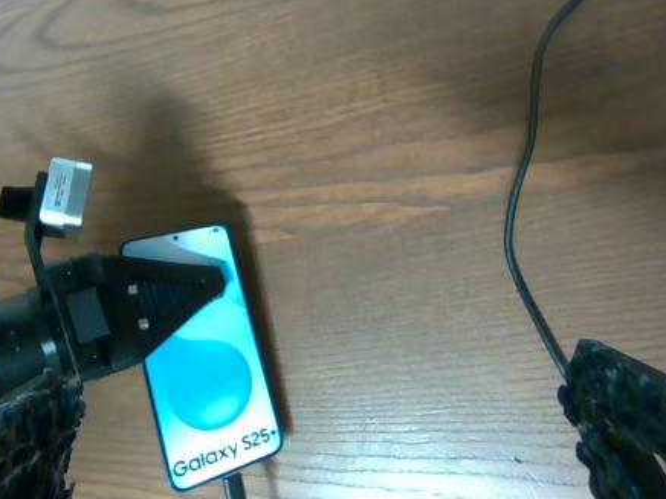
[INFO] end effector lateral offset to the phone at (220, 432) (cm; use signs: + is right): -5.3
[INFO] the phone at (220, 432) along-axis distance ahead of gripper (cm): 16.6
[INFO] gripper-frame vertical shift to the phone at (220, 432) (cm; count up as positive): -19.0
